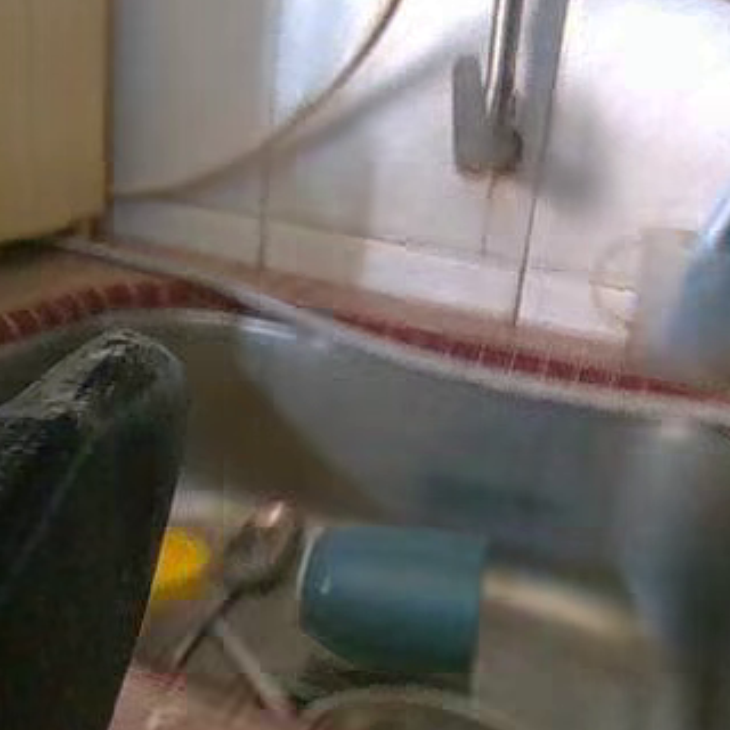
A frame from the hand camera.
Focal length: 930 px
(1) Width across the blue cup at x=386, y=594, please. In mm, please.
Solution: I'd say 93 mm.
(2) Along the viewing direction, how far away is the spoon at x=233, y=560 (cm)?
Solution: The depth is 54.9 cm.
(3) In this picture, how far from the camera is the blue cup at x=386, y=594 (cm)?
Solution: About 45.9 cm.
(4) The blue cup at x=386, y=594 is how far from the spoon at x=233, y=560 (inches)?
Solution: Roughly 5.1 in.
